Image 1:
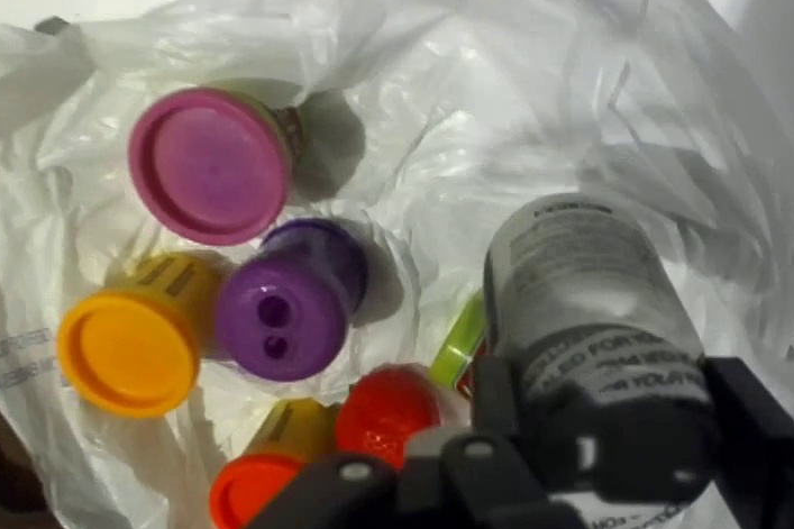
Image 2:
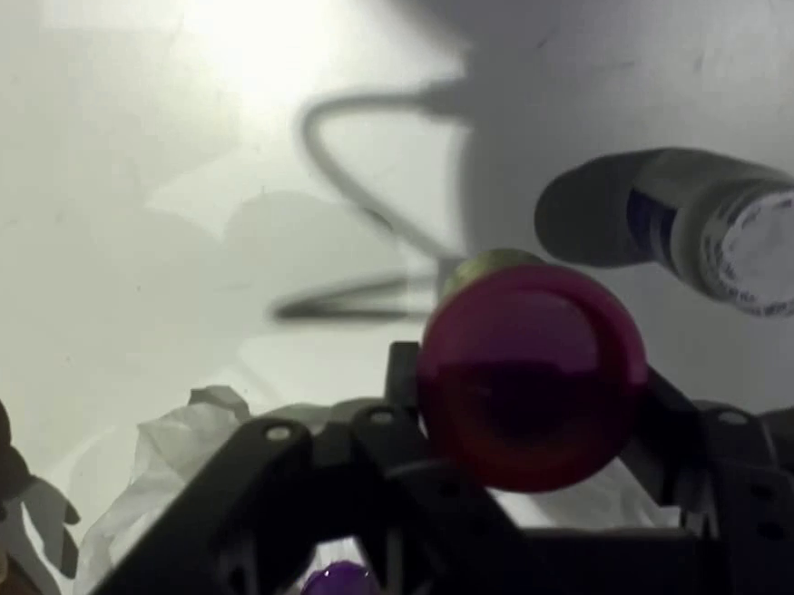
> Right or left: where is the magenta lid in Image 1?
Left.
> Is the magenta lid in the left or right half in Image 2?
Right.
